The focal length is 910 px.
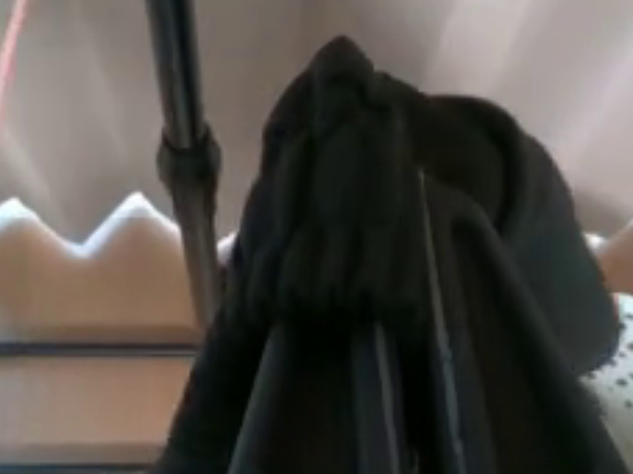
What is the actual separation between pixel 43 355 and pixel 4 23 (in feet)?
1.933

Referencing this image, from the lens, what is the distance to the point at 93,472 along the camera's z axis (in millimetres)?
1212

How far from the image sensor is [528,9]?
32.03 inches

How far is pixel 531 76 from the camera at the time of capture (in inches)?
35.60

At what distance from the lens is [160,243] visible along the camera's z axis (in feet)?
4.399

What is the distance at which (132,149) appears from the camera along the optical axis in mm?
1150

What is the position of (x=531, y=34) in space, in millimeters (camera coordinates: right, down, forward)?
(201, -190, 852)

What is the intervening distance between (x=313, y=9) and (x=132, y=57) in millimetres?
190

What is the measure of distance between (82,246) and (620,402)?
796 millimetres

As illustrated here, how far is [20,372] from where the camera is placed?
4.122ft

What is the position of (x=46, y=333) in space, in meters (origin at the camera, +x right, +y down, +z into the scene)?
(-0.383, 0.136, 1.278)

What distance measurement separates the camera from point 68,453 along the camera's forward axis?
1.223 meters

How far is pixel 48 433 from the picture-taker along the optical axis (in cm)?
123.0

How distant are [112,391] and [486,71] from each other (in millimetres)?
685

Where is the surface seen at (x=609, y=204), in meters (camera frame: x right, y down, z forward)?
(0.399, -0.044, 1.236)

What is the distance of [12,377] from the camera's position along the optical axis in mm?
1252
